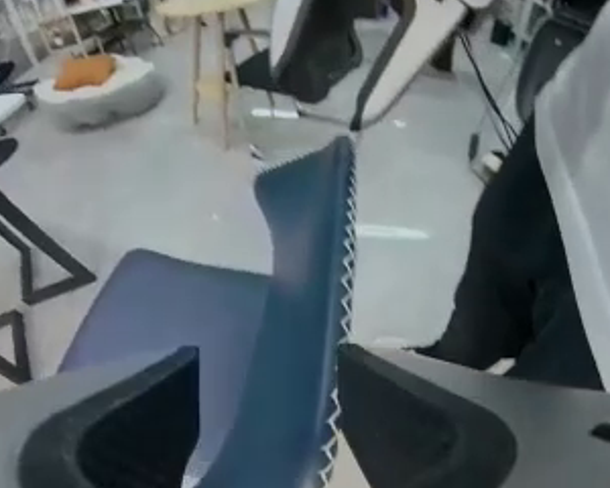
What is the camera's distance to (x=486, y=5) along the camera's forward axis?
12.6 cm

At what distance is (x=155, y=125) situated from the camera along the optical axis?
5.629ft

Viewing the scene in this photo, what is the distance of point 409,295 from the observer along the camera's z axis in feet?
3.675

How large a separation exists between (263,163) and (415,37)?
1410 mm

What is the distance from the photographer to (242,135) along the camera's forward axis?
164.4 cm

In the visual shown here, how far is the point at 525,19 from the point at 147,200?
13.116 feet

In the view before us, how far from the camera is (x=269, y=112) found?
1765 millimetres

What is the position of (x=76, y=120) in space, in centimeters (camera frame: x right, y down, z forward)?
(-152.8, -79.4, 160.5)

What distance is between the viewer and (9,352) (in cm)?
85.2

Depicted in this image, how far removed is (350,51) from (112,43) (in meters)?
3.712

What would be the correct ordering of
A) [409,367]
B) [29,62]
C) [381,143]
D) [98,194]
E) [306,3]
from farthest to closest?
[29,62] > [381,143] > [98,194] > [306,3] > [409,367]

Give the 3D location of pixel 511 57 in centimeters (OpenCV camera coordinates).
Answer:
(218.7, -180.4, 253.5)

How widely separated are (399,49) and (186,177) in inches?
57.40

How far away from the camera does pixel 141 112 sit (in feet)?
5.939

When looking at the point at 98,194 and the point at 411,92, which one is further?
the point at 411,92

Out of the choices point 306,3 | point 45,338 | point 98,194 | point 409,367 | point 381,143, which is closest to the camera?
point 409,367

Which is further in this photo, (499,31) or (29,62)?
(499,31)

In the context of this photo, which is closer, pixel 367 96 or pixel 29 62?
pixel 367 96

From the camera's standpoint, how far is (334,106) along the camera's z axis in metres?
1.834

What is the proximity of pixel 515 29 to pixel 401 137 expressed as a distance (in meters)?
2.674

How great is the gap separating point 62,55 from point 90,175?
71.35 inches

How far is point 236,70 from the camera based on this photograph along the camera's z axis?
46.06 inches

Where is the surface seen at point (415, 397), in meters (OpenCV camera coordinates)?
(0.027, 0.038, 0.072)
